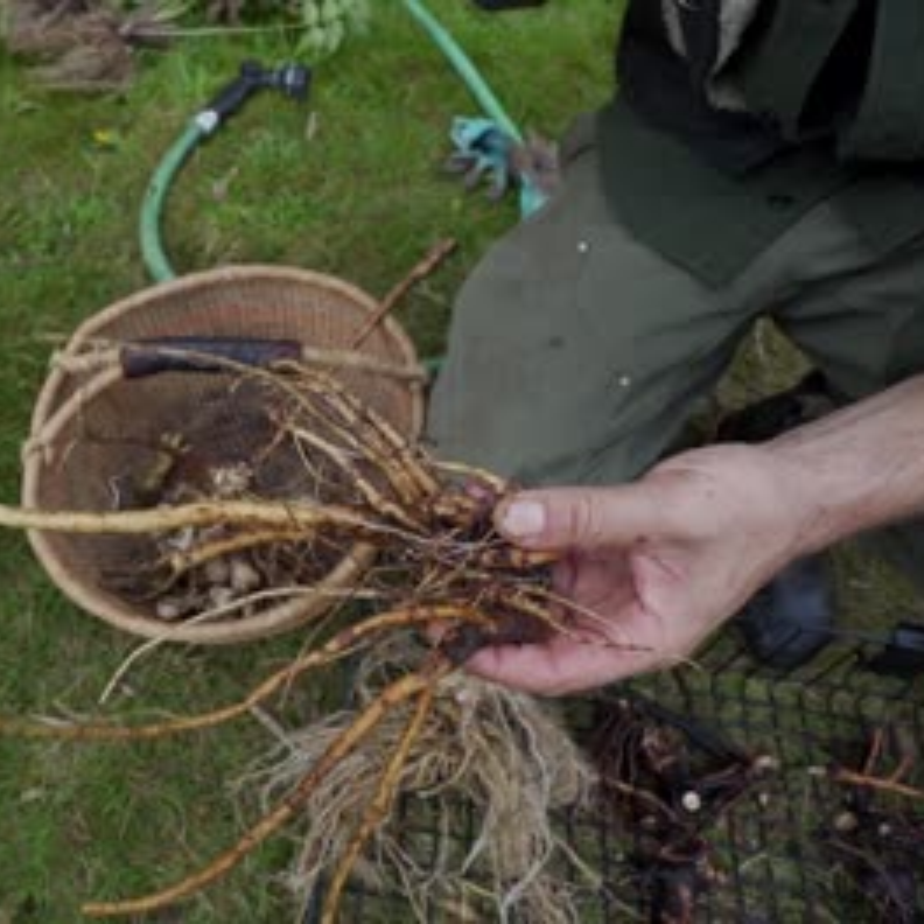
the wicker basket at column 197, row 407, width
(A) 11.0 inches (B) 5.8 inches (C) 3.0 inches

(A)

